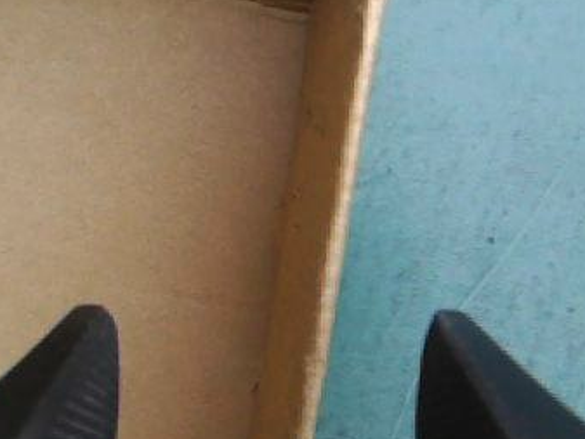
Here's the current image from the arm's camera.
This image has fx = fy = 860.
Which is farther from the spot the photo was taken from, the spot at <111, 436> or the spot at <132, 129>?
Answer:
The spot at <132, 129>
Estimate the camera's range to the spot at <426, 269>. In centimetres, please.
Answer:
26.2 centimeters
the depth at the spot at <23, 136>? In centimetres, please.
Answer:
25.5 centimeters
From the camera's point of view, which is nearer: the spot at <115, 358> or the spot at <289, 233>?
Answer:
The spot at <115, 358>
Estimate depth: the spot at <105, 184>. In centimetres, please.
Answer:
25.7 centimeters
